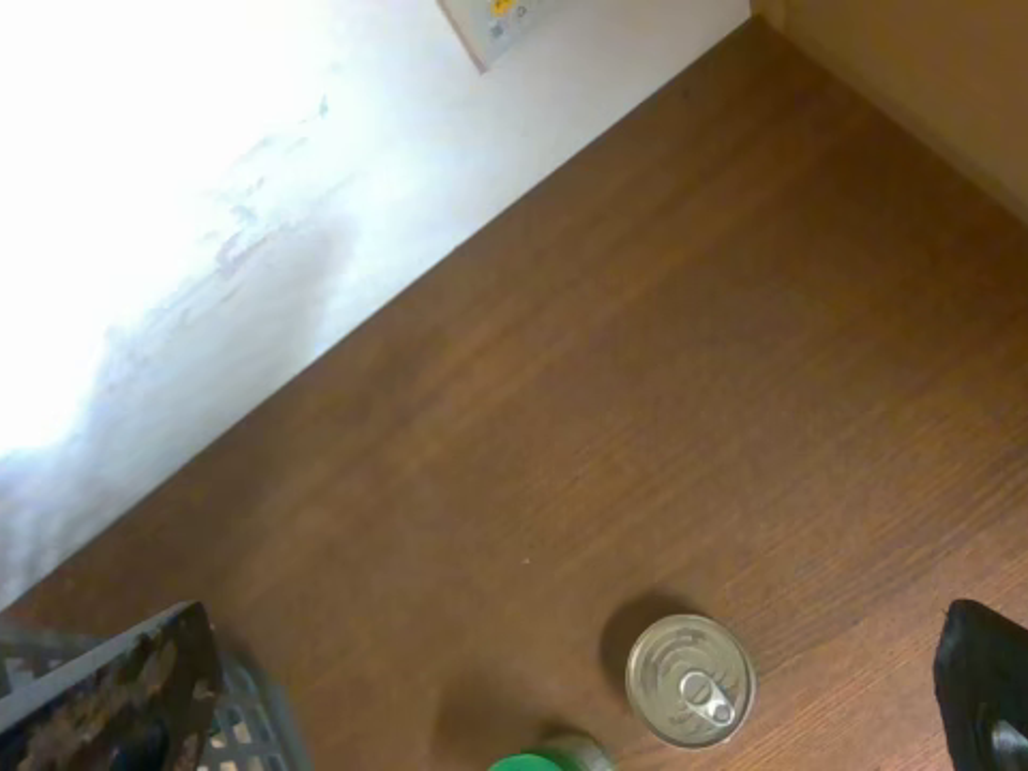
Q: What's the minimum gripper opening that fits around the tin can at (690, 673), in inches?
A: approximately 2.9 in
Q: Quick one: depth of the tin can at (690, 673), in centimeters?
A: approximately 41.2 cm
